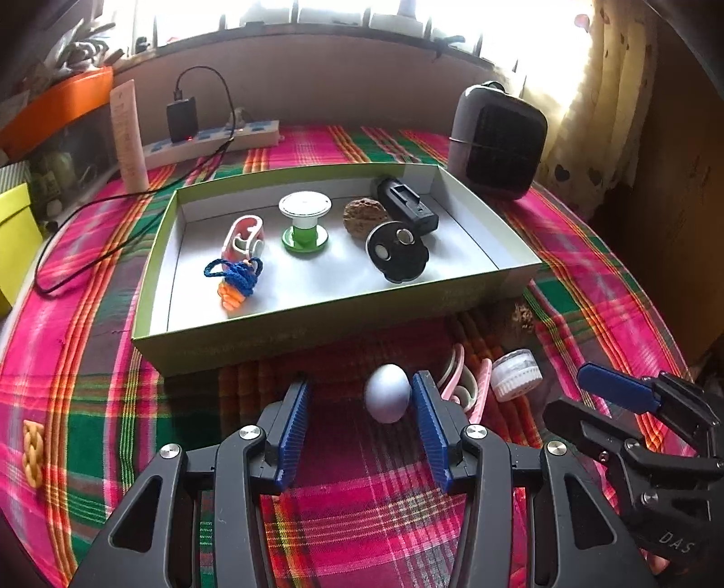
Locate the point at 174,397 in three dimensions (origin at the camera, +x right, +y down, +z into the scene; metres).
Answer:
(-0.094, 0.045, 0.112)

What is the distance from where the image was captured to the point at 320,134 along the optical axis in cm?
39.1

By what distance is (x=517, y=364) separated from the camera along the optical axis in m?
0.122

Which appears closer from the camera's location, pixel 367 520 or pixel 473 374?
pixel 367 520

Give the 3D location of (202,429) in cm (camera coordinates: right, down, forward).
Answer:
(-7.4, 5.7, 10.6)

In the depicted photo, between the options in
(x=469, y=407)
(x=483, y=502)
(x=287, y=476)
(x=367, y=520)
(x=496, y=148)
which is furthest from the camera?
(x=496, y=148)

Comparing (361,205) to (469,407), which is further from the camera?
(361,205)

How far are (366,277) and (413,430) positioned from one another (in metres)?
0.099

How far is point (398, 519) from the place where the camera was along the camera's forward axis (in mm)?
92

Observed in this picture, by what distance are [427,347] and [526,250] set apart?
0.104 metres

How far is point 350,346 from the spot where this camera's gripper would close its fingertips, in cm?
2.2

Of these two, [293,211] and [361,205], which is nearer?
[293,211]

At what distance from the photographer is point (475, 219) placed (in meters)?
0.217

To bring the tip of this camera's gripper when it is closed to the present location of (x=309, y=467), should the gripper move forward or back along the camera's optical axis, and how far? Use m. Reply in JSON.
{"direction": "back", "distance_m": 0.026}

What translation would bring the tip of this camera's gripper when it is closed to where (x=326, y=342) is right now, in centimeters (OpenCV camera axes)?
(-1.8, -1.7, 1.1)

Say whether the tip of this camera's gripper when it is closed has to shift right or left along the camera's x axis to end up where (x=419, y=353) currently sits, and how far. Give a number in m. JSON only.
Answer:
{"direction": "right", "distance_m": 0.032}

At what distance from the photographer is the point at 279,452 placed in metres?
0.072

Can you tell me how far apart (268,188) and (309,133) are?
270mm

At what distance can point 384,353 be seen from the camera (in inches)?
5.73

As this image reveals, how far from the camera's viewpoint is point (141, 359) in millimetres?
120

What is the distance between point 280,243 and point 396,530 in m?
0.188

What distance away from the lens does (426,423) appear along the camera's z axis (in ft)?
0.300

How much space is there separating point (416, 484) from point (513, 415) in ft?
0.218

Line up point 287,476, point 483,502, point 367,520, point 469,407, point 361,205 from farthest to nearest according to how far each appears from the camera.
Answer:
point 361,205, point 469,407, point 367,520, point 287,476, point 483,502

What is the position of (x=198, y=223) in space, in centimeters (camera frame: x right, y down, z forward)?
(-13.7, -7.1, 19.8)

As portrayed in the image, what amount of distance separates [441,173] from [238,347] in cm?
23.4

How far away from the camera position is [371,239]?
0.552 feet
